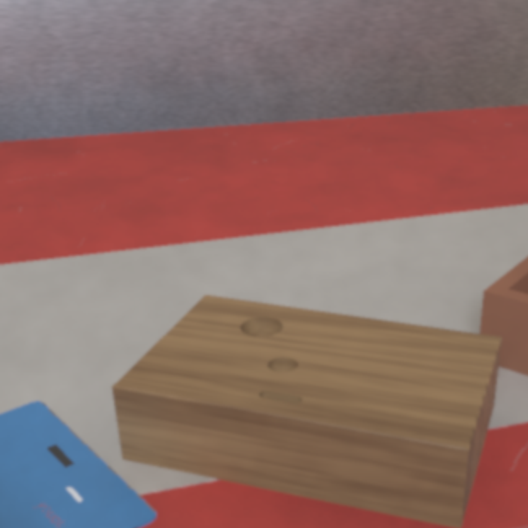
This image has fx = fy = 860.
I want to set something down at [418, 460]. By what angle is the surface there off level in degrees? 90
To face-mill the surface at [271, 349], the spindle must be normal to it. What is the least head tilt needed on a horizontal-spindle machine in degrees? 89
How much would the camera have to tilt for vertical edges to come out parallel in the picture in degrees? 24
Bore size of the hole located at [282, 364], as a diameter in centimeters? 1.0
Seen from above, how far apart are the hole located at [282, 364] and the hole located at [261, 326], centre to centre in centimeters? 2.8
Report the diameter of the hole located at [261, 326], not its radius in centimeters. 1.5
